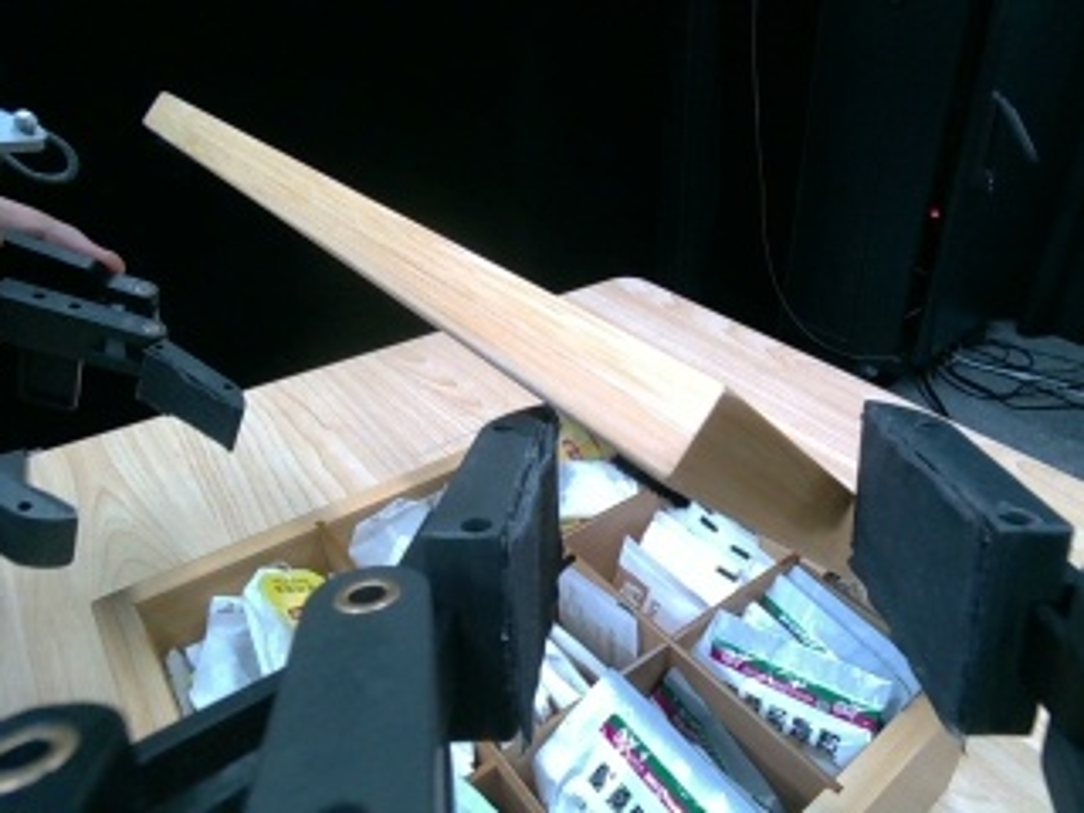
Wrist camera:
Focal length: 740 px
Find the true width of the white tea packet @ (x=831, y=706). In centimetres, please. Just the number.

2.6

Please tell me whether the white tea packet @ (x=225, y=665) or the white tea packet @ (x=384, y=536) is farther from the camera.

white tea packet @ (x=384, y=536)

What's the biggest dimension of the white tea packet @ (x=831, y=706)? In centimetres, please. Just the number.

6.2

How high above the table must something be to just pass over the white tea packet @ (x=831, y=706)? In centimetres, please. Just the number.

7.9

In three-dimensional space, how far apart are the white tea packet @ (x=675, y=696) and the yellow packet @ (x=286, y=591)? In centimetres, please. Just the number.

15.0

